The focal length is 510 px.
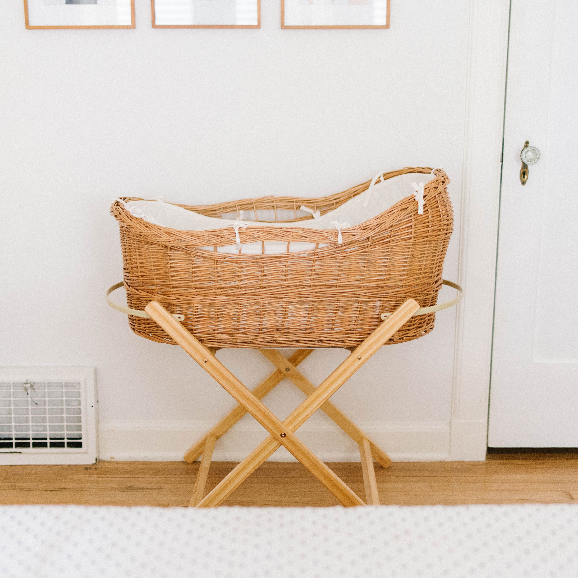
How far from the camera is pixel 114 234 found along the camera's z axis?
1.61m

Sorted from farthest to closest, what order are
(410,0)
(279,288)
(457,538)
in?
1. (410,0)
2. (279,288)
3. (457,538)

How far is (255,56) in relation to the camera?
4.91 ft

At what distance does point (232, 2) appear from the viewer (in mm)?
1464

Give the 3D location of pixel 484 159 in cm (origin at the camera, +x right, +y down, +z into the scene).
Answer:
(58, -39, 153)

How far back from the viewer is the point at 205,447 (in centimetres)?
157

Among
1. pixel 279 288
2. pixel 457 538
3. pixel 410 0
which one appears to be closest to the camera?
pixel 457 538

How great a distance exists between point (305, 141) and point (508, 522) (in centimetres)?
124

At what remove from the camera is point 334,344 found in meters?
1.17

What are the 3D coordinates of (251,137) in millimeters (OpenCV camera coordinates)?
(-114, -458, 1544)

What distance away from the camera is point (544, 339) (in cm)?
165

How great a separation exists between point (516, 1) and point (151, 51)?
3.48 ft

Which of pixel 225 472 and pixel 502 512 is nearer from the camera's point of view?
pixel 502 512

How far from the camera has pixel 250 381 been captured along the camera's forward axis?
1.67 meters

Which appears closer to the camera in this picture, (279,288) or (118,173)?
(279,288)

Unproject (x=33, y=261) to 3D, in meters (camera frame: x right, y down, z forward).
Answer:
(-0.81, -0.09, 1.62)

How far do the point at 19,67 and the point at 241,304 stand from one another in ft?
3.43

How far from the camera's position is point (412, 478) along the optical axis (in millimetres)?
1576

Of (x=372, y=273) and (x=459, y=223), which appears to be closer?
(x=372, y=273)

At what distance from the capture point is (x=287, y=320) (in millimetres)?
1154

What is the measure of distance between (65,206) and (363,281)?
39.3 inches

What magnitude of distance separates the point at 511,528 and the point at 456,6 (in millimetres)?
1439

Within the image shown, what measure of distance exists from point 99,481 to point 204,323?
76 centimetres
